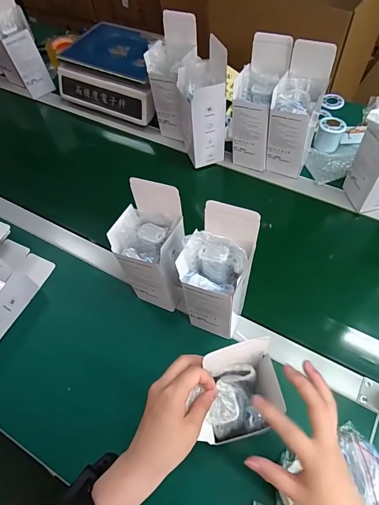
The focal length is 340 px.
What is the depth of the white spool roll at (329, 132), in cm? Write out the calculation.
Opposite edges: (335, 117), (324, 152)
Actual size ~ 8.1 cm
Size in pixels = sqrt((335 - 324)**2 + (152 - 117)**2) = 37 px
Distance from the camera = focal length * actual size / size in pixels = 340 * 8.1 / 37 = 74.4 cm
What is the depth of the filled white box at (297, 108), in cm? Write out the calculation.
Opposite edges: (314, 40), (276, 173)
Actual size ~ 26.5 cm
Size in pixels = sqrt((314 - 276)**2 + (173 - 40)**2) = 138 px
Distance from the camera = focal length * actual size / size in pixels = 340 * 26.5 / 138 = 65.3 cm
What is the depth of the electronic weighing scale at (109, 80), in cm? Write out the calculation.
Opposite edges: (112, 23), (113, 116)
Actual size ~ 23.9 cm
Size in pixels = sqrt((113 - 112)**2 + (116 - 23)**2) = 93 px
Distance from the camera = focal length * actual size / size in pixels = 340 * 23.9 / 93 = 87.4 cm
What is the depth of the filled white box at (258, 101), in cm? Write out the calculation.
Opposite edges: (271, 33), (240, 166)
Actual size ~ 27.3 cm
Size in pixels = sqrt((271 - 240)**2 + (166 - 33)**2) = 137 px
Distance from the camera = focal length * actual size / size in pixels = 340 * 27.3 / 137 = 67.8 cm
